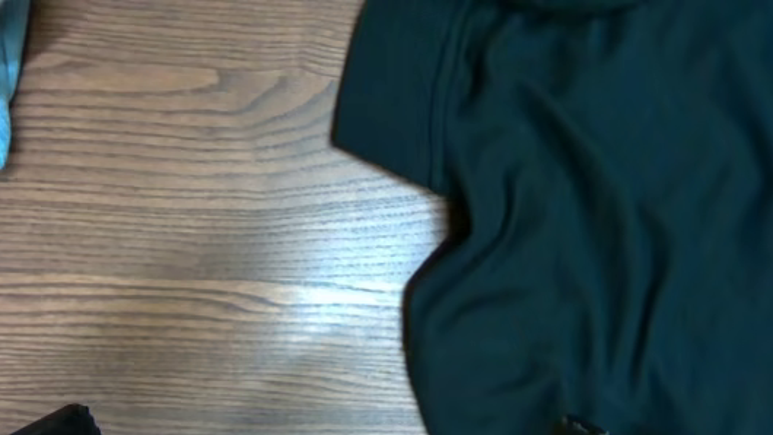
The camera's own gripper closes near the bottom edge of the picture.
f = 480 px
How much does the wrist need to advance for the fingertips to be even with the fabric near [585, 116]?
9.2 inches
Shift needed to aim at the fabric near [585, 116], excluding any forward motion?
6.5 inches to the right, 1.0 inches up
